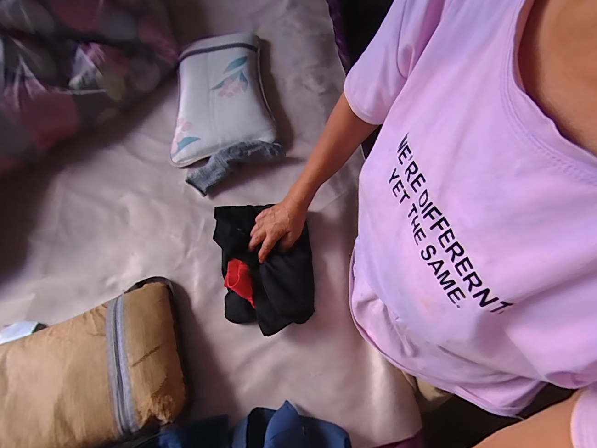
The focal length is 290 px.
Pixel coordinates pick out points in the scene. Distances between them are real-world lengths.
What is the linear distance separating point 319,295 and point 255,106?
479 millimetres

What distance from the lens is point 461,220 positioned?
195 mm

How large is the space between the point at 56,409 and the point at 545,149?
58.6 centimetres

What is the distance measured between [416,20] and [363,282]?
314mm

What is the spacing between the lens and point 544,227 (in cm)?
15.3

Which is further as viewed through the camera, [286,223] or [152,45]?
[152,45]

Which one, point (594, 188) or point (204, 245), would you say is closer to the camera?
point (594, 188)

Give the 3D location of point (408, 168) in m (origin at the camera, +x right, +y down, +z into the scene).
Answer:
(0.091, -0.046, 0.239)

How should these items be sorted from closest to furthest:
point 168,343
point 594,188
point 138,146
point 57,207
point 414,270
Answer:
point 594,188
point 414,270
point 168,343
point 57,207
point 138,146

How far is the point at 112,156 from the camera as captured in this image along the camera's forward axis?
0.705 meters

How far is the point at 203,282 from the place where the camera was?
0.553m

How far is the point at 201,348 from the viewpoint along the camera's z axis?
49.0 centimetres

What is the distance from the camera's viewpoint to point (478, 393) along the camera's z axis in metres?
0.389

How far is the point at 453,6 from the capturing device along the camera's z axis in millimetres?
202

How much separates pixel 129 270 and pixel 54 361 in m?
0.184

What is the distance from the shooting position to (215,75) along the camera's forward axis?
75.1cm

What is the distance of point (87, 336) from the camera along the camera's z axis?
1.481 ft

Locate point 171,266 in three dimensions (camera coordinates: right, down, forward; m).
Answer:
(-0.249, 0.083, 0.567)

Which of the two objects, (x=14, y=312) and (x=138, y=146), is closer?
(x=14, y=312)

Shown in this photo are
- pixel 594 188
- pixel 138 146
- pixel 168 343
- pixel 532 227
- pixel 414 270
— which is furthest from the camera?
pixel 138 146

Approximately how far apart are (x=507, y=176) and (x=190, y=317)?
1.673ft

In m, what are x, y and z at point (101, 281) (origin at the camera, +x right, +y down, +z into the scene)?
(-0.388, 0.113, 0.568)

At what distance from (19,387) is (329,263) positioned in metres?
0.506
